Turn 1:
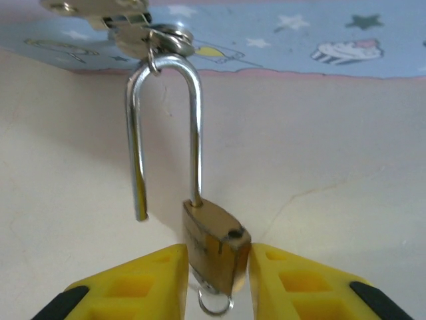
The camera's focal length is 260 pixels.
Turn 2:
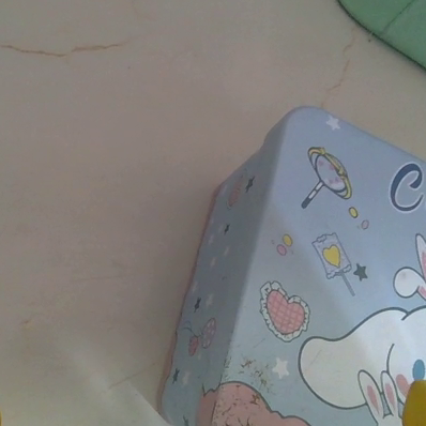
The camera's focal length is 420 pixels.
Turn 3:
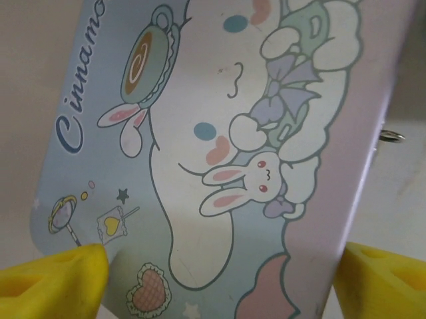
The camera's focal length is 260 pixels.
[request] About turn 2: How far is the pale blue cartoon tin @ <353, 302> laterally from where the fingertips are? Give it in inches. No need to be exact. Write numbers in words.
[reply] Right: two inches
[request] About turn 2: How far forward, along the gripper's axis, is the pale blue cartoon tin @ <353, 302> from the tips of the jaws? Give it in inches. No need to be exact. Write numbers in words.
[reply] Two inches
